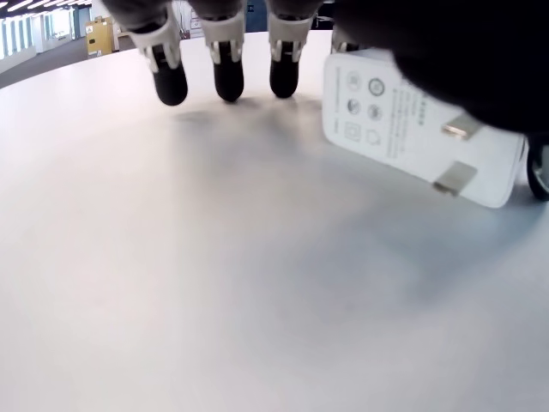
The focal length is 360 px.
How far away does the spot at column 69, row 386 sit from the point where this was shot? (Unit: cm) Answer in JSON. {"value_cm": 5.3}
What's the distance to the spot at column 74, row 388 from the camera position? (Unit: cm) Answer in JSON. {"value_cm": 5.3}
